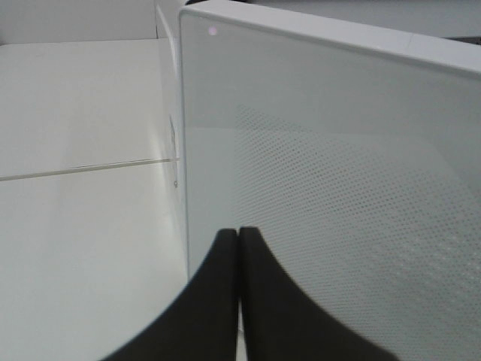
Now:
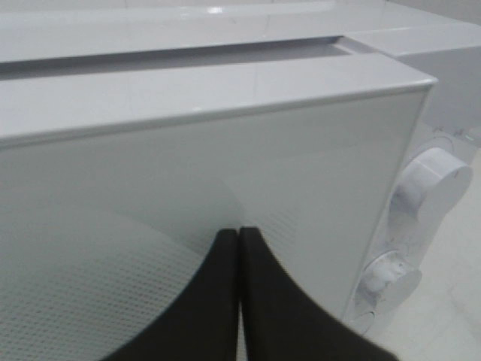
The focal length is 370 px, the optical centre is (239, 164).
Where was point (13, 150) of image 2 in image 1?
out of view
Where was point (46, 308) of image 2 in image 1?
out of view
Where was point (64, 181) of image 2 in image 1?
out of view
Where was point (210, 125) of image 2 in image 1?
out of view
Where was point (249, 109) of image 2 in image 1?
out of view
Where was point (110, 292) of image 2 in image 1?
out of view
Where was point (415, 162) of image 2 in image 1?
out of view
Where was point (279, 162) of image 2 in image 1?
out of view
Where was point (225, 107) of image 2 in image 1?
out of view
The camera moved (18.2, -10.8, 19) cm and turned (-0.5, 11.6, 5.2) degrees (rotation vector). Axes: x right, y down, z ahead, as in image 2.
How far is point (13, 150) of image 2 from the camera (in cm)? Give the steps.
Match in image 1: out of view, so can't triangulate
Depth by eye ≈ 8.1 cm
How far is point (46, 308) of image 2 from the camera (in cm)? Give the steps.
Match in image 1: out of view, so can't triangulate
Depth by eye ≈ 10.5 cm
